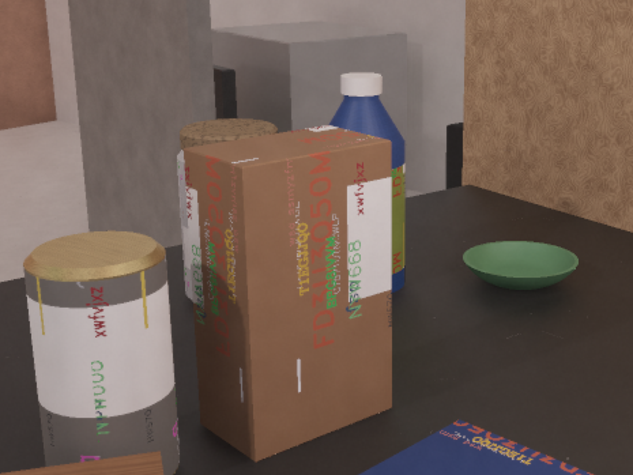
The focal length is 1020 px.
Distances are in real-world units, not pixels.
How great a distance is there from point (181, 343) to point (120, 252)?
0.697 ft

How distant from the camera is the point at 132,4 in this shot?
6.363 feet

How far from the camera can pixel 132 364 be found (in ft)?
1.610

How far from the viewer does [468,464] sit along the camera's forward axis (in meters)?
0.513

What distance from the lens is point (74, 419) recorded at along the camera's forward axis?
494 mm

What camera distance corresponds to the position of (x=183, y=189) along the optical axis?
29.03 inches

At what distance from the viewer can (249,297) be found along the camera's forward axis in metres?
0.516

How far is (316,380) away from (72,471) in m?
0.137

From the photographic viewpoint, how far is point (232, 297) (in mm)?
528

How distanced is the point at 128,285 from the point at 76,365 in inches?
1.77

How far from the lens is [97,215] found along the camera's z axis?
2296mm

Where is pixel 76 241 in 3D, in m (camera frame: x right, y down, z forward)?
(-0.117, 0.002, 0.514)

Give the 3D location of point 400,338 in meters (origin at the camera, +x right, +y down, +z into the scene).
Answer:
(0.058, 0.069, 0.695)
